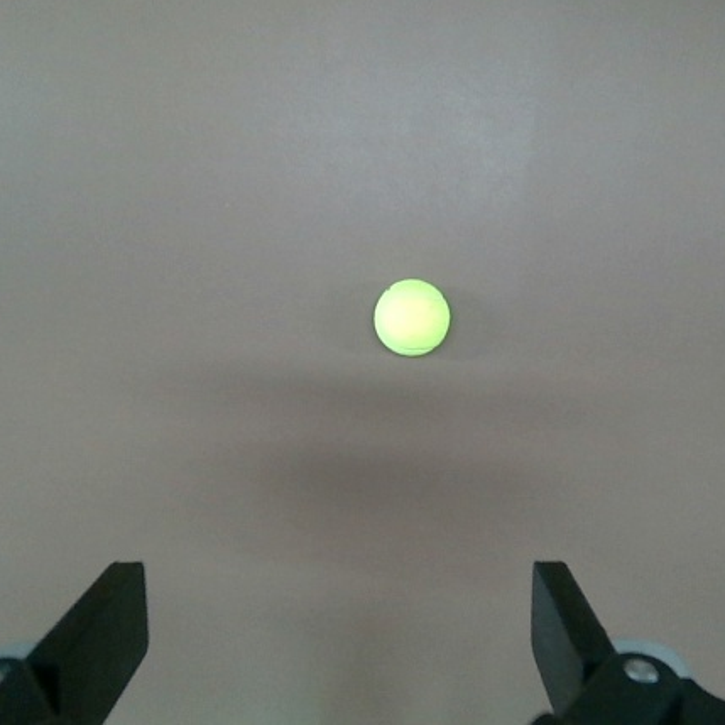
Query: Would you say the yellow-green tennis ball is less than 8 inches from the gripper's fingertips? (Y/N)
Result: N
